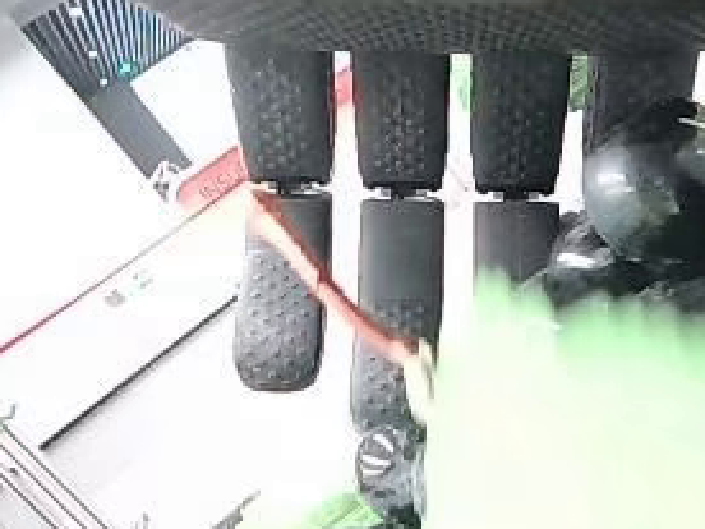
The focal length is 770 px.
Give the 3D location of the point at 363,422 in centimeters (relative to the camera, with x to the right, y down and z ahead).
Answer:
(0.2, 3.0, 15.1)

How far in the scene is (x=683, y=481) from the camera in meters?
0.095

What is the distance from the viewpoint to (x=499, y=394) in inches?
4.26

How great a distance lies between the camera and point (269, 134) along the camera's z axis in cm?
13.2

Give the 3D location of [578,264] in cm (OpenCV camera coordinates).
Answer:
(3.5, 0.0, 11.6)

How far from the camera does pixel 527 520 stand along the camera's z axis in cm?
9.6

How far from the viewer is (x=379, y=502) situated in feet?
0.451

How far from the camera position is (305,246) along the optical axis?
0.431 feet

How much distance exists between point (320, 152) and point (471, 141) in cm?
3.0

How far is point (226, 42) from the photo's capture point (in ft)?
0.397

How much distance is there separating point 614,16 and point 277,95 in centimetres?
6.4

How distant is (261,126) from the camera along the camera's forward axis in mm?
131

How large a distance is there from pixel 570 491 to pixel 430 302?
53 millimetres

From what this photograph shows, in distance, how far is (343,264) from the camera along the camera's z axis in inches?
6.29

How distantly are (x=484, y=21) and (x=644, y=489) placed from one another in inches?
2.45

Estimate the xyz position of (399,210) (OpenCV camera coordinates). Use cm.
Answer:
(0.9, -1.0, 14.3)
